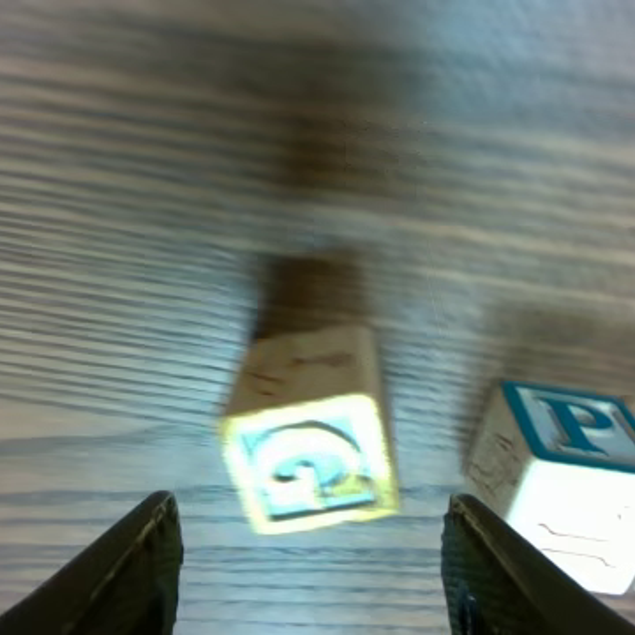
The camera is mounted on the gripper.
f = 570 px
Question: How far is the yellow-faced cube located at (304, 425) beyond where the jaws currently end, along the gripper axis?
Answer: About 14 mm, forward only.

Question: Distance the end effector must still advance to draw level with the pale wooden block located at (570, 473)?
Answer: About 12 mm.

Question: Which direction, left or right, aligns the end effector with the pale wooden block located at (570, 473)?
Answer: Should be right.

